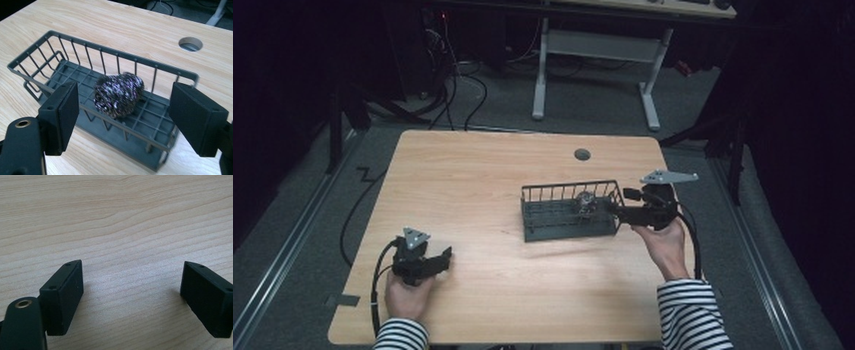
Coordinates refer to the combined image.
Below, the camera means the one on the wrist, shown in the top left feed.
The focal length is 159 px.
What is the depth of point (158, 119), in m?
0.217
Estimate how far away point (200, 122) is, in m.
0.075
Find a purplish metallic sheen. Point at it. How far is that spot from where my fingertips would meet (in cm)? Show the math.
Where the fingertips would meet: at (123, 96), depth ≈ 11.2 cm
Purplish metallic sheen: at (119, 94), depth ≈ 18.1 cm
Forward = object depth - fingertip depth = 18.1 - 11.2 = 6.9 cm
Right of the fingertips ≈ 0.0 cm
Down from the fingertips ≈ 0.2 cm
Total distance = √(forward² + right² + down²) = √(6.9² + 0.0² + 0.2²) = 6.9 cm
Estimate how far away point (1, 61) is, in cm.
39.1
